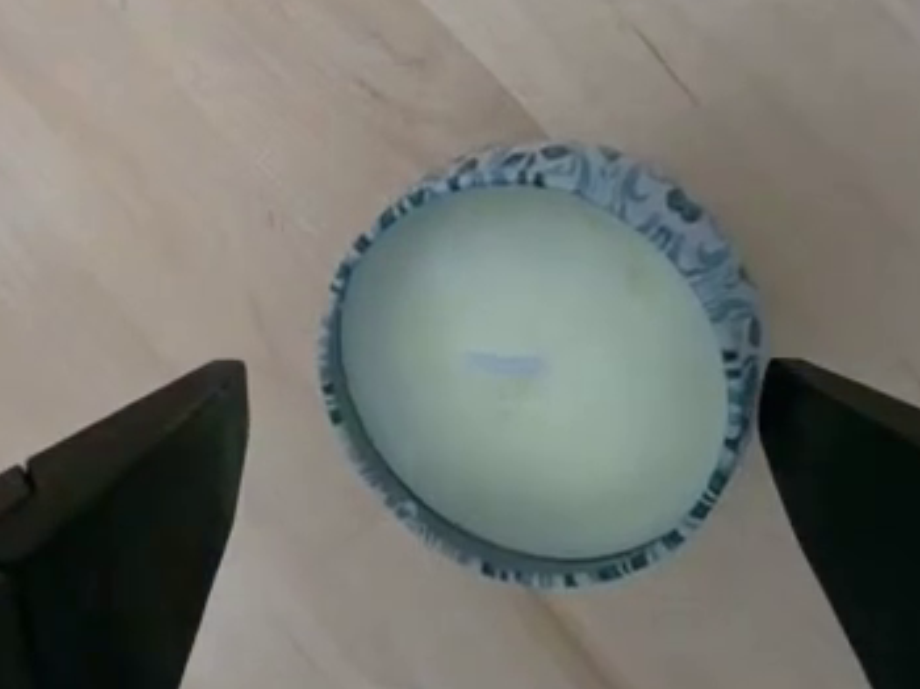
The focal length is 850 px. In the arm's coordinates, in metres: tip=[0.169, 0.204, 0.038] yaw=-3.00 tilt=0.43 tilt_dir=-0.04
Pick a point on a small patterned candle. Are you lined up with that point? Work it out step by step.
Small patterned candle: pixel (542, 366)
Going straight down, the gripper lands at: (521, 365)
Offset right in the image ≈ 0.003 m
Offset up in the image ≈ 0.000 m
Image right, in the arm's axes = (cos(yaw), sin(yaw)) = (cos(-3.00), sin(-3.00)) = (-0.990, -0.141)
Image up, in the arm's axes = (-sin(yaw), cos(yaw)) = (0.141, -0.990)
Move = offset right × image right + offset up × image up = 0.003 × (-0.990, -0.141) + 0.000 × (0.141, -0.990) = (-0.003, 0.000) m
Target = tip + move = (0.169, 0.204) + (-0.003, 0.000) = (0.166, 0.204) m
Length of the move = √((-0.003)² + 0.000²) = 0.003 m
Lined up (within 0.02 m)? 0.003 < 0.02, so yes
